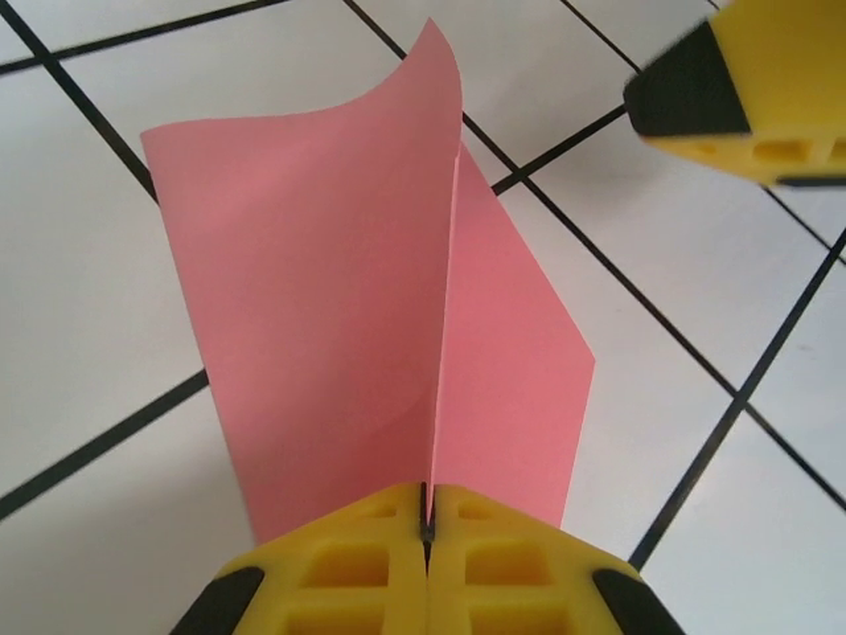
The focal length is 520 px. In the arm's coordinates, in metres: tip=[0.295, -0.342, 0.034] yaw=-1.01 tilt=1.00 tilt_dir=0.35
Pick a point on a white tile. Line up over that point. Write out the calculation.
White tile: pixel (119, 548)
Where the gripper would land: (392, 528)
Gap right in the picture: about -0.054 m
Gap up in the picture: about -0.006 m
Picture right, in the arm's axes = (cos(yaw), sin(yaw)) = (cos(-1.01), sin(-1.01)) = (0.532, -0.847)
Picture up, in the arm's axes = (-sin(yaw), cos(yaw)) = (0.847, 0.532)
Move = gap right * picture right + gap up * picture up = -0.054 * (0.532, -0.847) + (-0.006) * (0.847, 0.532) = (-0.034, 0.043) m
New position = tip + move = (0.295, -0.342) + (-0.034, 0.043) = (0.261, -0.299) m
Distance to move = sqrt((-0.034)^2 + 0.043^2) = 0.055 m
Lined up before the move (within 0.02 m)? 0.055 >= 0.02, so no
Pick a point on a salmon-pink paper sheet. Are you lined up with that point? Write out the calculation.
Salmon-pink paper sheet: pixel (389, 340)
Where the gripper would land: (392, 528)
Gap right in the picture: about -0.003 m
Gap up in the picture: about 0.043 m
Picture right, in the arm's axes = (cos(yaw), sin(yaw)) = (cos(-1.01), sin(-1.01)) = (0.532, -0.847)
Picture up, in the arm's axes = (-sin(yaw), cos(yaw)) = (0.847, 0.532)
Move = gap right * picture right + gap up * picture up = -0.003 * (0.532, -0.847) + 0.043 * (0.847, 0.532) = (0.035, 0.025) m
New position = tip + move = (0.295, -0.342) + (0.035, 0.025) = (0.330, -0.317) m
Distance to move = sqrt(0.035^2 + 0.025^2) = 0.043 m
Lined up (within 0.02 m)? 0.043 >= 0.02, so no
